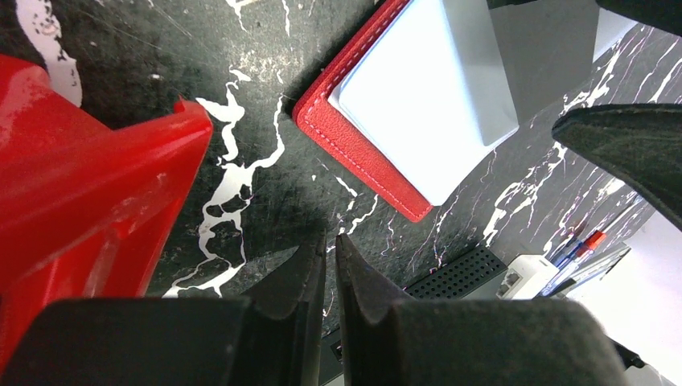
Query: what's the real distance the spot at (85, 105) to the spot at (548, 26)
[cm] Number only.
Result: 14.8
Query: what's the real distance the spot at (324, 362) to the spot at (564, 218)
[cm] Number only.
Result: 26.8
Query: what's the real distance the spot at (518, 196) to the spot at (505, 231)
[cm] Number only.
Result: 3.8
Query: Does the camera see the spot at (324, 362) at a greater distance than the spot at (548, 26)?
Result: yep
Query: Has the spot at (427, 174) got more than 7 centimeters of space between it and the camera?
Result: yep
Query: From the camera, how far is the spot at (518, 196) (cm)? Number only.
Result: 24.2
